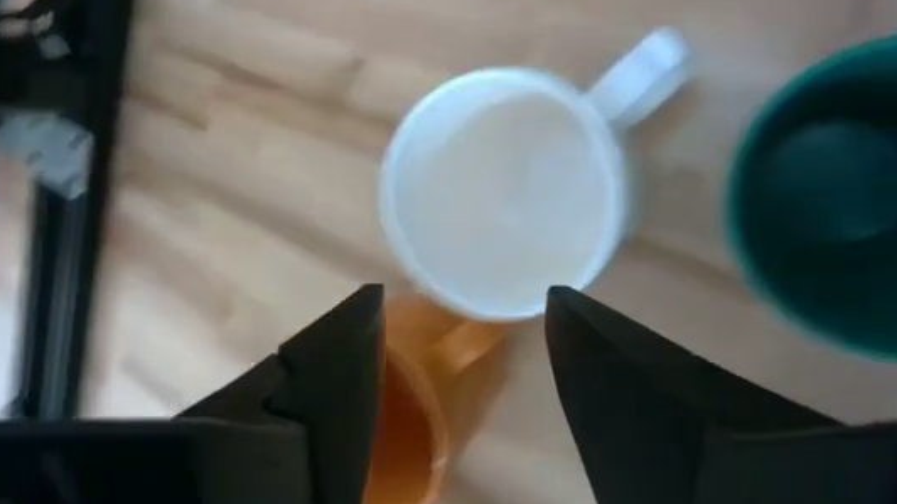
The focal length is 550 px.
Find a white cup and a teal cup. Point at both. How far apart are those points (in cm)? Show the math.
White cup: pixel (459, 162), depth ≈ 21.3 cm
Teal cup: pixel (842, 171), depth ≈ 21.1 cm
Difference in the image plane ≈ 14.9 cm
Depth difference = 21.3 - 21.1 = 0.2 cm
Straight-line distance = sqrt(difference in the image plane^2 + depth difference^2) = sqrt(14.9^2 + 0.2^2) = 14.9 cm
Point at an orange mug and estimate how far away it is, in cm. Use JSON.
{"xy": [444, 358], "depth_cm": 21.2}
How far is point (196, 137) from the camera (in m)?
0.39
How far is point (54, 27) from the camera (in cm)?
39.7
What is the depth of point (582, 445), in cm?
8.9
